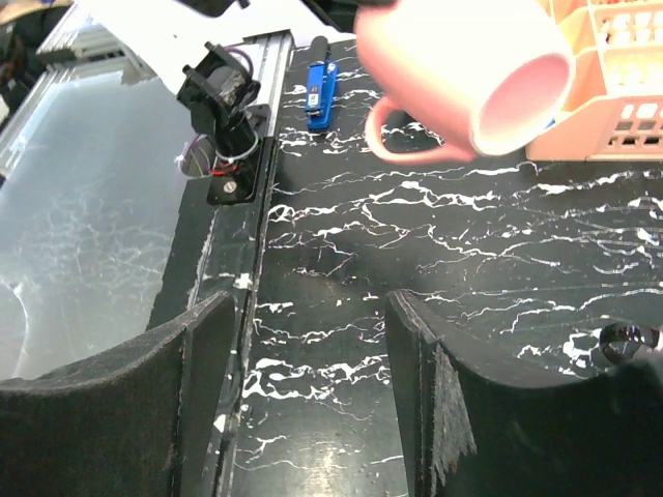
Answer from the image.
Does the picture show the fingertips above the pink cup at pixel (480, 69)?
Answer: no
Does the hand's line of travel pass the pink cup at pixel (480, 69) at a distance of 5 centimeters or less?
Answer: no
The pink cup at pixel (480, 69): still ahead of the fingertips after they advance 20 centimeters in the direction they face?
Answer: no
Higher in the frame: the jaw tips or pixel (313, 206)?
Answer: pixel (313, 206)
